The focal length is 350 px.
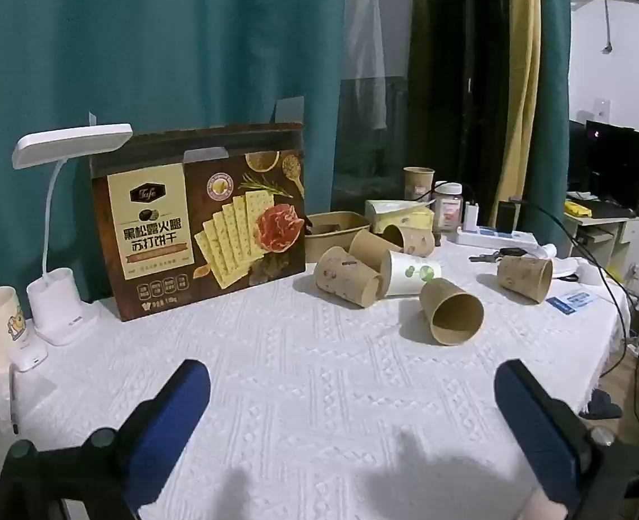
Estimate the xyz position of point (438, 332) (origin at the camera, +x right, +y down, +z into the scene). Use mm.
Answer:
(156, 97, 432)

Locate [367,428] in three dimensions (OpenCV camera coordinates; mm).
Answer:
(44, 162, 302)

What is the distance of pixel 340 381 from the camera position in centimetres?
36.4

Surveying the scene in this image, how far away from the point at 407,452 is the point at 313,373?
0.144m

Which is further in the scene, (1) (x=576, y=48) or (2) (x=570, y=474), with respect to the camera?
(1) (x=576, y=48)

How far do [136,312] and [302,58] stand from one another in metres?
0.512

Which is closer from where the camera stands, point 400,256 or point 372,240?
point 400,256

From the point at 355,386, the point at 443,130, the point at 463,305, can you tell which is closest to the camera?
the point at 355,386

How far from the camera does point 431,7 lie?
1.090m

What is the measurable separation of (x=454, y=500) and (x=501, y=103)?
123.3 cm

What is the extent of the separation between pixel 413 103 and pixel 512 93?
454 mm

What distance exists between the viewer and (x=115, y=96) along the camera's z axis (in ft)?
1.423

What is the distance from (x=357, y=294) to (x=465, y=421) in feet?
0.787

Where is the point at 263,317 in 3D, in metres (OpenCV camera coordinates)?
(-0.081, 0.081, 0.485)

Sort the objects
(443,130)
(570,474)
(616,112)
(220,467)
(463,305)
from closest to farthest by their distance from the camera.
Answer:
(570,474), (220,467), (463,305), (443,130), (616,112)

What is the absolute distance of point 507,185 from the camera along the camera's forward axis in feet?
3.418

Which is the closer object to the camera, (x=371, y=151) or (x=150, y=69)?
(x=150, y=69)

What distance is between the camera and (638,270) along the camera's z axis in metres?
1.438

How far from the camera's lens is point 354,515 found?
0.215 meters

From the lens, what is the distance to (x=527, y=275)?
480 mm

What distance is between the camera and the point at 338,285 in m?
0.502

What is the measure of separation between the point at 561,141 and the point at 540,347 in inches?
37.11

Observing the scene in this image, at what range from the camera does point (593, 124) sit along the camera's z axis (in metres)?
1.377
